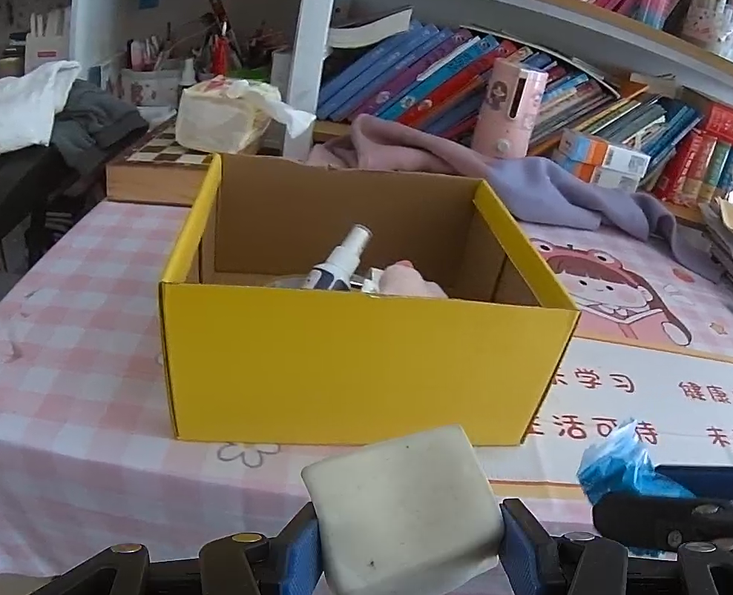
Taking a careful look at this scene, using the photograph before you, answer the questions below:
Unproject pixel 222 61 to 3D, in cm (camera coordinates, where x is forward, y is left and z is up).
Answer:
(76.2, 21.9, 36.0)

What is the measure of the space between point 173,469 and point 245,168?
25.7cm

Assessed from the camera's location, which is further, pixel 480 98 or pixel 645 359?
pixel 480 98

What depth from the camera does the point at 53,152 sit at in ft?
2.175

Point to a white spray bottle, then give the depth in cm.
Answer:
[339,261], 41.3 cm

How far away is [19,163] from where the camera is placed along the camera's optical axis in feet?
2.048

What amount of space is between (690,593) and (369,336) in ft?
0.799

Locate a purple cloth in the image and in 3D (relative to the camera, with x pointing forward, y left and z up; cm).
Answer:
(536, 179), at (73.2, -23.0, 16.8)

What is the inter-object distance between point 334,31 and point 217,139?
0.266 metres

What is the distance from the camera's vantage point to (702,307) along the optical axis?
640 millimetres

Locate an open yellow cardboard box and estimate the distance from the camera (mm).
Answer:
[365, 379], 321 mm

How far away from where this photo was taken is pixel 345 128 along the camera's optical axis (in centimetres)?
84.8

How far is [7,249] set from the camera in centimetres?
97.1

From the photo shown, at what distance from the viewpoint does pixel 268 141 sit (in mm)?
835

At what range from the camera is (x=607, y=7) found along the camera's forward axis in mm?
739

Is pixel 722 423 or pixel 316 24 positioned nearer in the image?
pixel 722 423

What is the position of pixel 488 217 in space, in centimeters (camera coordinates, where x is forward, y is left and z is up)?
(45.8, -10.2, 6.9)

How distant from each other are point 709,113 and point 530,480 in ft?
2.750

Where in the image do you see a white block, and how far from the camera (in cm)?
(406, 516), 13.0 cm

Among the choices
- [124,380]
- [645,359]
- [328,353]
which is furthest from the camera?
[645,359]

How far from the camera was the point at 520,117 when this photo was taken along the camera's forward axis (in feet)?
2.512
